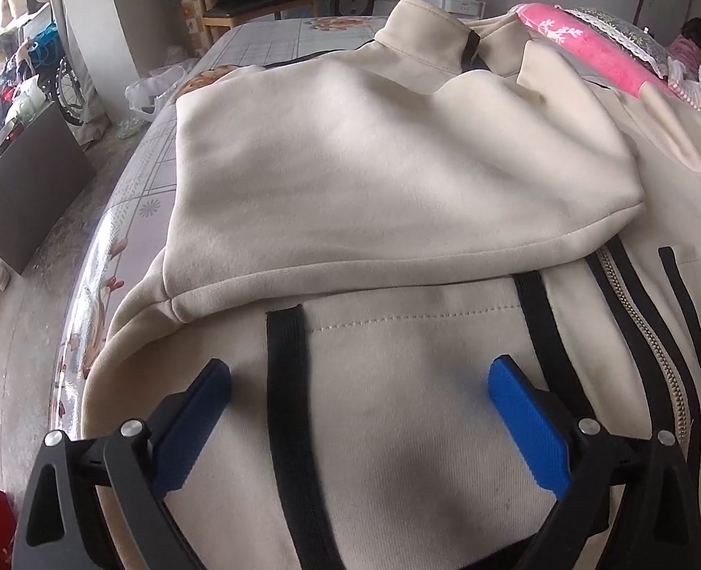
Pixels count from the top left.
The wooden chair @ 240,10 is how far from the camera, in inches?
30.2 inches or so.
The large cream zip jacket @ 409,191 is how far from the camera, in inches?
5.6 inches or so.
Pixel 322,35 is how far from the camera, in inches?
12.9 inches or so.
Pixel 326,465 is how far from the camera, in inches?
3.7 inches or so.
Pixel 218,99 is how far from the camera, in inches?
7.3 inches or so.
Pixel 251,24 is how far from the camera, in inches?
15.3 inches or so.
